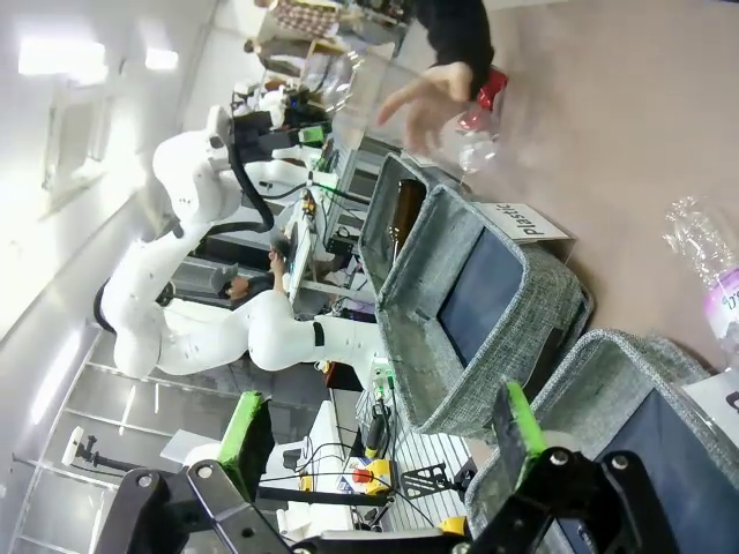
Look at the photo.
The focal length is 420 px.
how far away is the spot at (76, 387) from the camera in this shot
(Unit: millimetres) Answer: 2856 millimetres.
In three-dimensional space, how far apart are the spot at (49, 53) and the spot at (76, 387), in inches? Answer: 102.0 inches.
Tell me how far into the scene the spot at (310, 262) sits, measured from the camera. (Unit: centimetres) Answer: 252.8 centimetres.
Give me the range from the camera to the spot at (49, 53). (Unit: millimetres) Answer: 1711 millimetres.
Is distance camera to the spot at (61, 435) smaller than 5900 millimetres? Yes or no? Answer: Yes.
